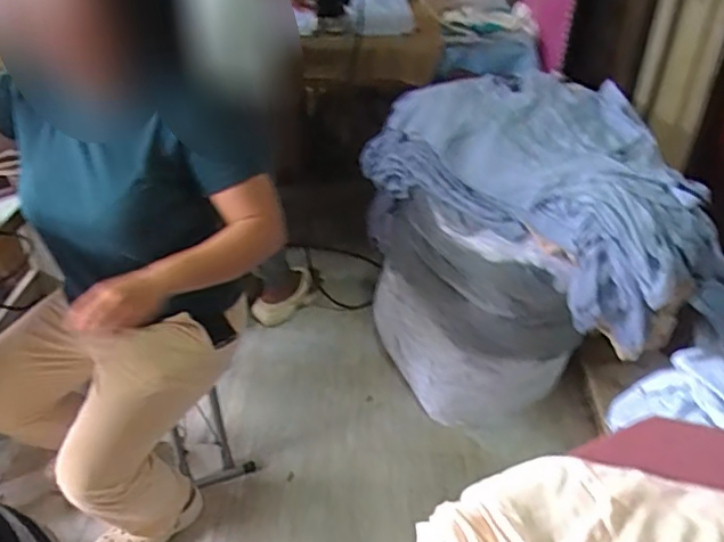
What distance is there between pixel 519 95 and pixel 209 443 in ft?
3.676

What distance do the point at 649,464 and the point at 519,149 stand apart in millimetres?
1030

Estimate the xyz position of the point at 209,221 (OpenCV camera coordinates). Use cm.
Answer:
(-26.0, -8.4, 106.5)

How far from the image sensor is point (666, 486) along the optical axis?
0.511m

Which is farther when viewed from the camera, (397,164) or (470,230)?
(397,164)

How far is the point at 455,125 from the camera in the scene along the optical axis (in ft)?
4.639

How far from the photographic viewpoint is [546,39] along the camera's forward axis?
169.5 centimetres

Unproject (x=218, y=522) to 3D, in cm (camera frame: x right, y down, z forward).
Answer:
(-33.3, 58.3, 145.0)

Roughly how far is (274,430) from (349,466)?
0.270m

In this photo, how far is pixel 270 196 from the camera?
3.405 feet

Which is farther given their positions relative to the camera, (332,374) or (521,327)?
(332,374)

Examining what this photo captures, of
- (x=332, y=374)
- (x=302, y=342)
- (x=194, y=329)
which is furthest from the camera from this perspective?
(x=302, y=342)

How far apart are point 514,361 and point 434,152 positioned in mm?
570

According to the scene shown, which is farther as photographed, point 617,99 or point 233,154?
point 617,99

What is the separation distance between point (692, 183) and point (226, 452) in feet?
3.806

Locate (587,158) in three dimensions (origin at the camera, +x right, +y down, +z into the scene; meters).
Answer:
(0.480, -0.240, 1.392)

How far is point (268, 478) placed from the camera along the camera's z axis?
1.505 meters

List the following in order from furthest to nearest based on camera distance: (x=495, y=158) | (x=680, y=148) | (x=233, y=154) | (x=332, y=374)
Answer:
(x=332, y=374) > (x=680, y=148) > (x=495, y=158) > (x=233, y=154)

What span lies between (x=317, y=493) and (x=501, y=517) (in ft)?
3.562

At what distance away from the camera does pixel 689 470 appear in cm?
53.6

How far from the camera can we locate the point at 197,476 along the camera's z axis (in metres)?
1.547

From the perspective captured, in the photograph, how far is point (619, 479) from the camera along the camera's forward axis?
516mm

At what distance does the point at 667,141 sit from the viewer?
1.546 metres
